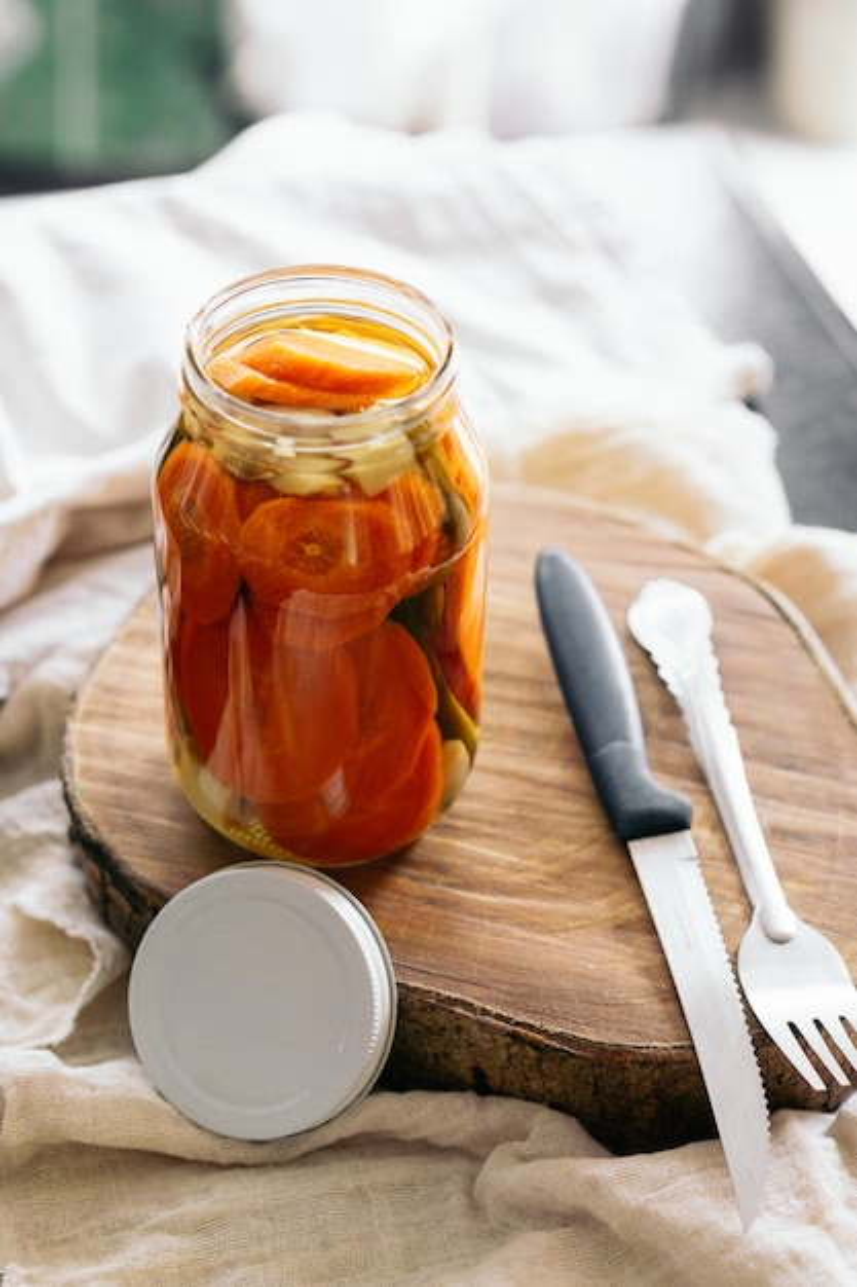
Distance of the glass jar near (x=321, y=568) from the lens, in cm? 66.9 cm
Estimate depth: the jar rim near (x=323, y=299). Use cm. 71.9 cm
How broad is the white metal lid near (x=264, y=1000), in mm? 74 mm
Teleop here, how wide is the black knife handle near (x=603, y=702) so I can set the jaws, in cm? 2.0 cm
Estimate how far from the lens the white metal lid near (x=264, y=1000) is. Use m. 0.716 m
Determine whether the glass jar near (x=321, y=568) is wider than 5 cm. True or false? true
